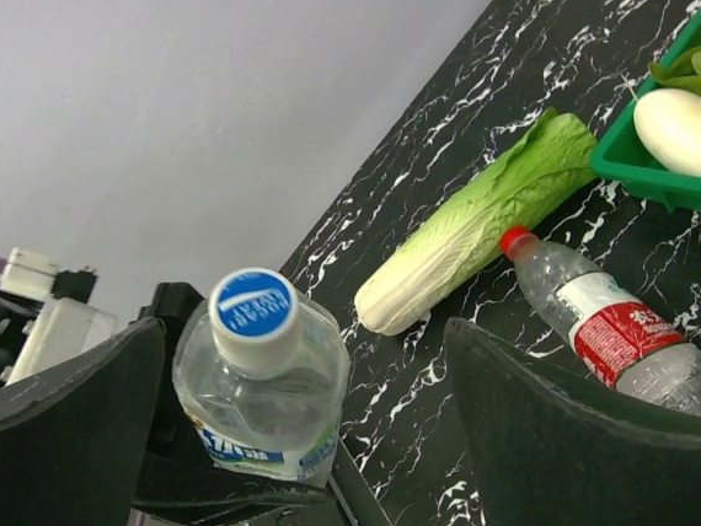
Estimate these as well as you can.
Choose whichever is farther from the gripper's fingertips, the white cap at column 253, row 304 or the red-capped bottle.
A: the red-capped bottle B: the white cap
A: the red-capped bottle

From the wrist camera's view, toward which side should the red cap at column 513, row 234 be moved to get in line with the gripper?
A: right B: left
B: left

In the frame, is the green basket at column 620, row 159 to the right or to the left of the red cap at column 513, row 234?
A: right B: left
A: right

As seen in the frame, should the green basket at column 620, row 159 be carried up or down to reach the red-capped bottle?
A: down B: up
A: down

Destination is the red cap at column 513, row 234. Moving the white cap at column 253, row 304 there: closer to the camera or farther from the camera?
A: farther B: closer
A: farther

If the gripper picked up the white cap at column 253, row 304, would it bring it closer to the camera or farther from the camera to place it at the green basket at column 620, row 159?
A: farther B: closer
A: farther

